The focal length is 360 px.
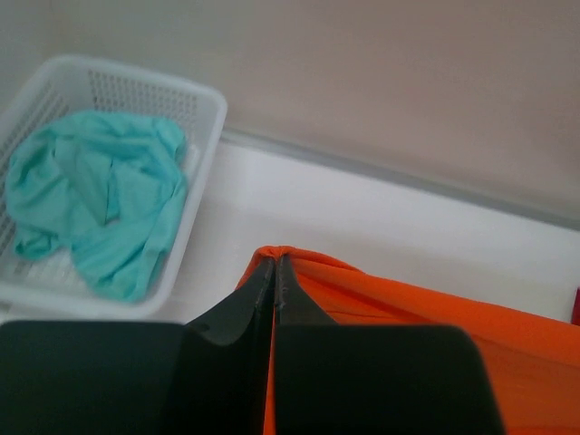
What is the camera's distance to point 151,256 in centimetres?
43.7

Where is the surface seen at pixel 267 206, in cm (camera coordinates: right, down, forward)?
(-3.6, -2.4, 57.9)

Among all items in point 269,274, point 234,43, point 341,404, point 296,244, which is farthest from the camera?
point 296,244

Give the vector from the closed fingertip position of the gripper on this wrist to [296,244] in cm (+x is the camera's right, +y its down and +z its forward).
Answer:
(1.7, 2.0, 41.0)

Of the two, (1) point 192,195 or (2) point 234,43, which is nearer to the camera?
(1) point 192,195

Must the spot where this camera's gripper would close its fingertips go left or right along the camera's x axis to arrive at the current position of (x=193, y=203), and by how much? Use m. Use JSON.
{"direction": "left", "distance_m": 0.113}

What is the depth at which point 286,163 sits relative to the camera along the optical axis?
0.629 m

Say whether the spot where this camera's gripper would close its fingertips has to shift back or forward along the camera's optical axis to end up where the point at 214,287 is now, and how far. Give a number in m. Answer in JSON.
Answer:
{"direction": "forward", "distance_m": 0.350}

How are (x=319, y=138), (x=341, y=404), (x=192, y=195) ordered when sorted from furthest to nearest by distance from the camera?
(x=319, y=138), (x=192, y=195), (x=341, y=404)

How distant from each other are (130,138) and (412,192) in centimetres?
49.1

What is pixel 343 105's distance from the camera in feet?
1.826

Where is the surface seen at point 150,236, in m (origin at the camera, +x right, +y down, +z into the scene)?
(-0.180, 0.021, 0.460)

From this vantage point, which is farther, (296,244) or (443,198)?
(443,198)

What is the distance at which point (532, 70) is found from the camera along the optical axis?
18.00 inches

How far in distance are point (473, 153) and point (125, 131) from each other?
0.566 m

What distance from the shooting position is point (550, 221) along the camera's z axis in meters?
0.710

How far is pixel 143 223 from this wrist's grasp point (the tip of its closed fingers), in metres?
0.380

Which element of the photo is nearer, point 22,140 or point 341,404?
point 341,404

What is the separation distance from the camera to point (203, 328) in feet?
0.241

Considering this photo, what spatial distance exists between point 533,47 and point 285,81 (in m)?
0.321

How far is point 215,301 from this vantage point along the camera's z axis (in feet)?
1.610

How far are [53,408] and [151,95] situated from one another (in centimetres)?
57.6

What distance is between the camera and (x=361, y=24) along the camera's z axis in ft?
1.438

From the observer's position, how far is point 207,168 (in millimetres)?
469

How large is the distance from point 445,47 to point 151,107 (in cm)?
42.4

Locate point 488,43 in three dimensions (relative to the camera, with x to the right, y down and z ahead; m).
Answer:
(0.246, -0.220, 0.435)

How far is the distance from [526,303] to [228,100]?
24.03 inches
